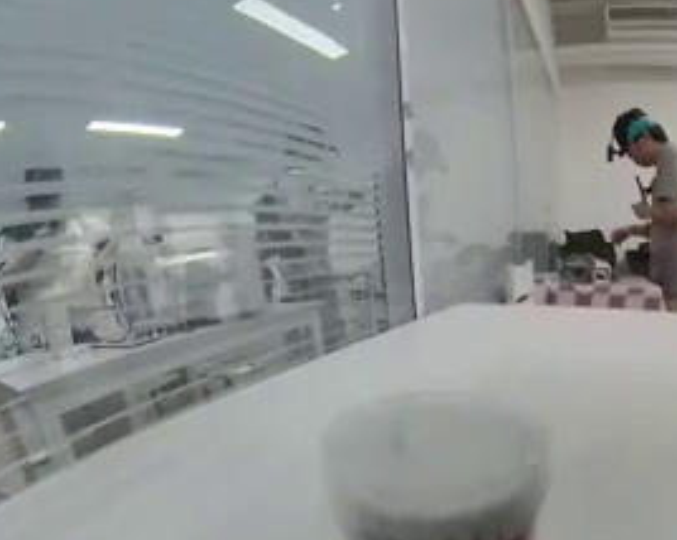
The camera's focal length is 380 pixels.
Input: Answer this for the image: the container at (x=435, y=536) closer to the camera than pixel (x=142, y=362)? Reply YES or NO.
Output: YES
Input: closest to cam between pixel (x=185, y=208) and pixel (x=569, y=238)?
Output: pixel (x=185, y=208)
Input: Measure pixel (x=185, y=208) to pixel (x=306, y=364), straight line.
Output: 229 mm
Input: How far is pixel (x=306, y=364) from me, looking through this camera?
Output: 483 mm
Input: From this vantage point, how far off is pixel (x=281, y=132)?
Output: 506 mm
